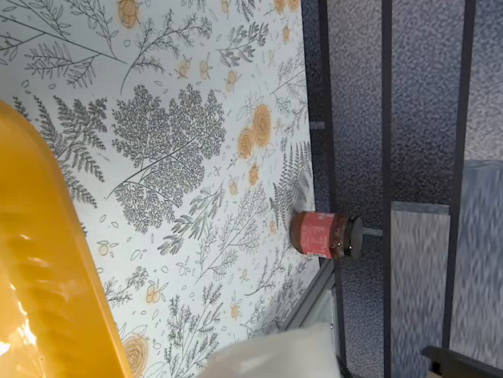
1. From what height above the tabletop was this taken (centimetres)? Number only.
22.3
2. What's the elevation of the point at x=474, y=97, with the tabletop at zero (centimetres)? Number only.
19.4
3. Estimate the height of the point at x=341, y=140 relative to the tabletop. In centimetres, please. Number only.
2.5
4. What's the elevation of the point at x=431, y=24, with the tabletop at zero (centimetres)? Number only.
14.3
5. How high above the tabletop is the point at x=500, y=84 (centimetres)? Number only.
21.9
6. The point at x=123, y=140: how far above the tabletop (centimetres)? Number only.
0.0
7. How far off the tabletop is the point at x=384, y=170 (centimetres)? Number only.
8.8
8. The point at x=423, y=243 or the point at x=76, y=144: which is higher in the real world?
point at x=423, y=243
